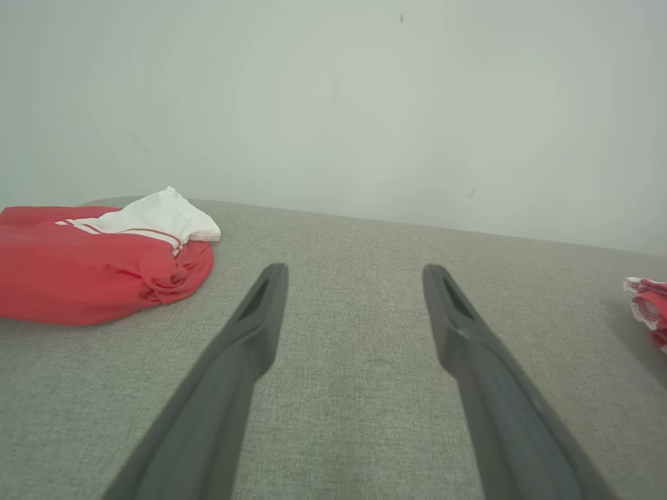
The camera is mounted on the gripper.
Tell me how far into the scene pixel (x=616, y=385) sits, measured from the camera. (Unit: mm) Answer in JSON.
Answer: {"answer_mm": 223}
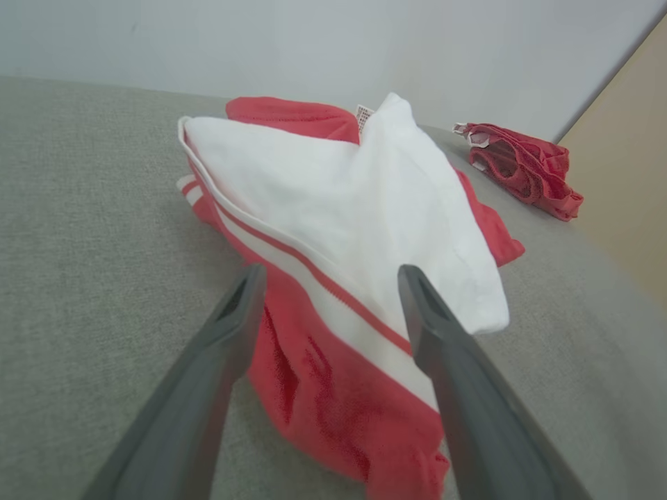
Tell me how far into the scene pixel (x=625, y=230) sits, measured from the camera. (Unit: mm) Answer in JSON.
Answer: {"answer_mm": 1092}
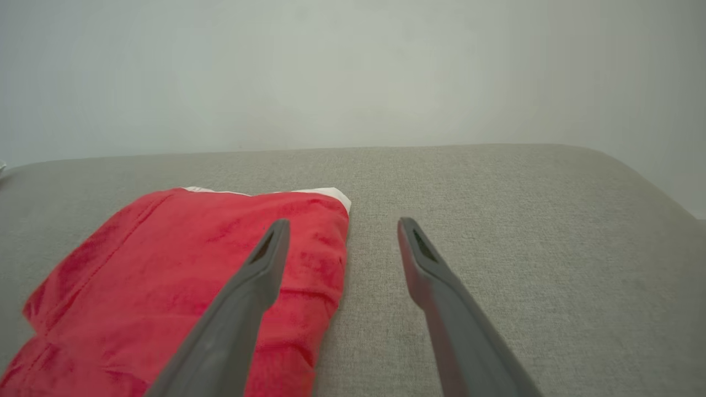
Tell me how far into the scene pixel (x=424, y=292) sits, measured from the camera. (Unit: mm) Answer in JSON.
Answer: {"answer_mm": 84}
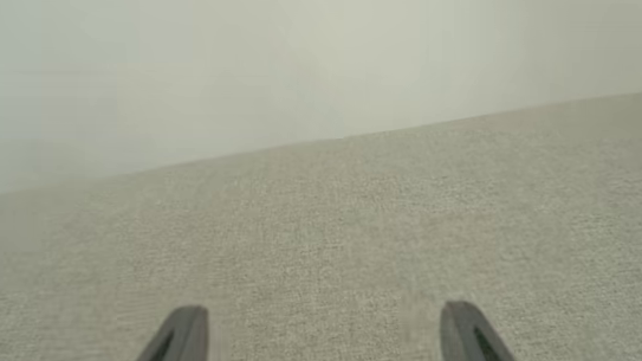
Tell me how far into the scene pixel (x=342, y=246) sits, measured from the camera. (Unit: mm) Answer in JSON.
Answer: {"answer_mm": 243}
